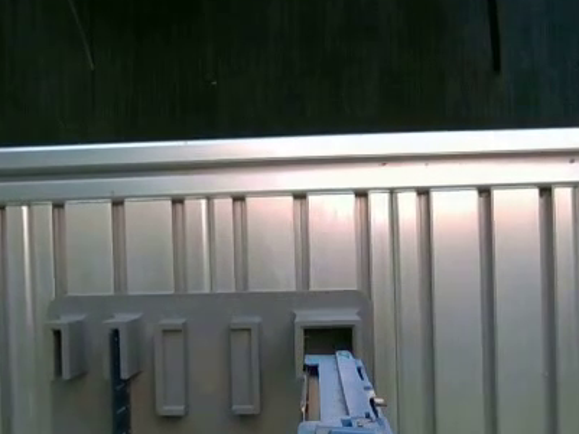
[INFO] the grey fixture plate at x=207, y=414 depth value: 14 in
[INFO] distance to the point at x=283, y=32 minus distance to the point at x=324, y=395: 40 in
[INFO] distance from camera to the floor at x=282, y=12: 48 in
[INFO] nearer of the point at x=54, y=159 and the point at x=176, y=2: The point at x=54, y=159
